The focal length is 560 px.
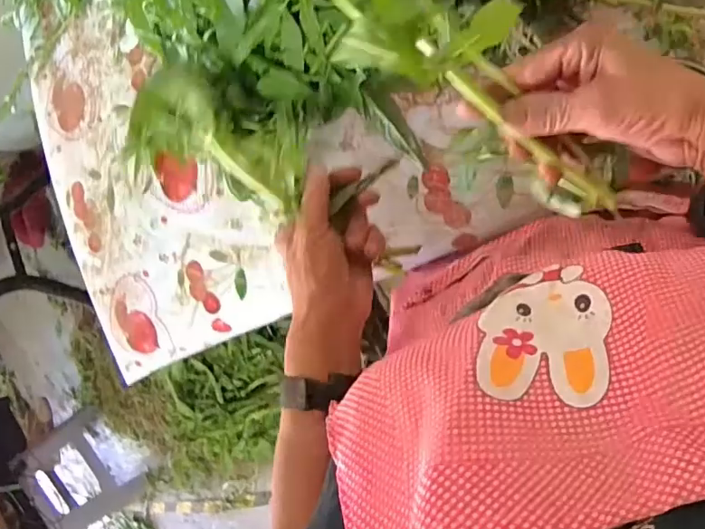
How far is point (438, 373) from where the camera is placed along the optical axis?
243mm

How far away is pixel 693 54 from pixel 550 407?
14.55 inches

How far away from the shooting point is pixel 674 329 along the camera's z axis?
20.8 cm

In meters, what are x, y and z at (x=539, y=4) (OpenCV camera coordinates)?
(0.153, -0.227, 0.425)

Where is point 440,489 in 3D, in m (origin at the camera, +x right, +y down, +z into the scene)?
(0.028, 0.080, 0.186)

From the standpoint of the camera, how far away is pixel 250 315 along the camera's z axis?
2.024ft

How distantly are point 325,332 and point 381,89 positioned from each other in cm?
23.5

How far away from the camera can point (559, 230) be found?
36.4 cm

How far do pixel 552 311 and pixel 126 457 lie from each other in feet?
6.648

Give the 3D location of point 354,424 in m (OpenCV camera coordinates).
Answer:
(-0.001, 0.077, 0.263)

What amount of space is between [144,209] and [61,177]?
165mm

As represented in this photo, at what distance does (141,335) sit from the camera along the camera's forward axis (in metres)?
0.673

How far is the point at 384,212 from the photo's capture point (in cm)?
52.4

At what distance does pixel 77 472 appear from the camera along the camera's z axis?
2.128 metres

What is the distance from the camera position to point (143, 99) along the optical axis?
0.431 meters

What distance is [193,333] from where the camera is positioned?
65.1 centimetres
